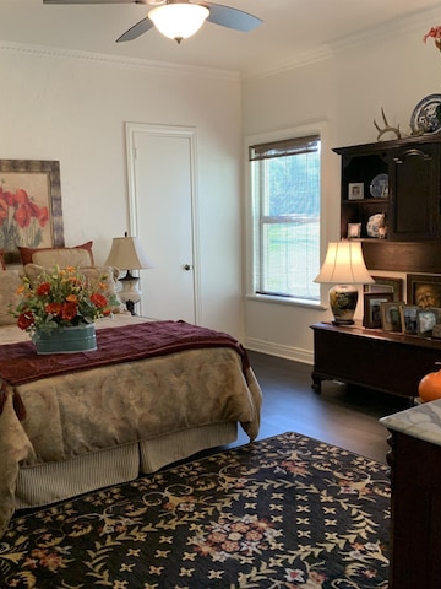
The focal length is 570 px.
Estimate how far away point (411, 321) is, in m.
3.924
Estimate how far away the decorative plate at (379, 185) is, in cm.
445.3
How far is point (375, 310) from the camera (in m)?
4.234
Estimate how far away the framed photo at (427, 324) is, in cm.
385.2
